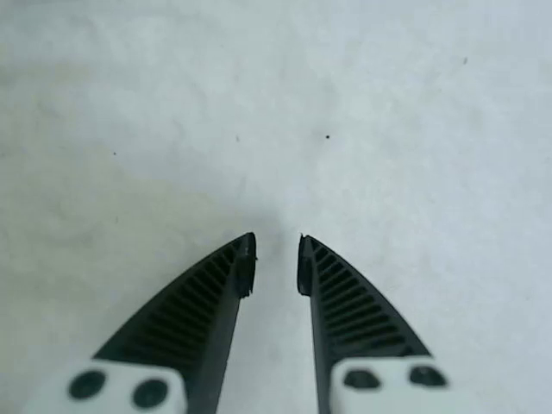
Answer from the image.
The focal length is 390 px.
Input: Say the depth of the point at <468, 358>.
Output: 18.1 cm.
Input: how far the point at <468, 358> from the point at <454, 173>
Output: 8.6 cm.
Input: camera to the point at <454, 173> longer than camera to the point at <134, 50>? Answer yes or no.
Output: Yes.
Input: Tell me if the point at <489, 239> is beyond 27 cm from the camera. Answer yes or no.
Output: No.
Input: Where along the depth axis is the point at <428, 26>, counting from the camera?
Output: 16.5 cm.
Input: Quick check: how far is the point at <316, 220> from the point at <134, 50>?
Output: 9.9 cm.
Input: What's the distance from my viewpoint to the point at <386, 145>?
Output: 16.9 cm.
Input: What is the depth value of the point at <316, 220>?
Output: 16.6 cm.
